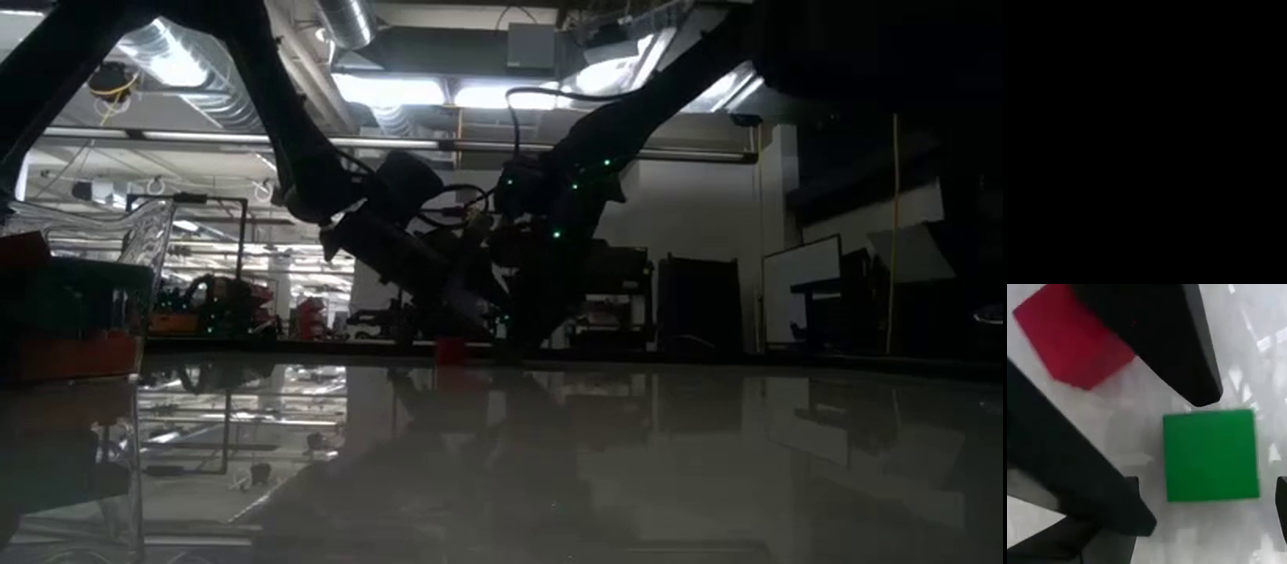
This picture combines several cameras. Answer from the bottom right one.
| the small green block at pixel x=1210, y=455 width (real) | 3 cm |
| distance from camera to the red block at pixel x=1073, y=338 | 11 cm |
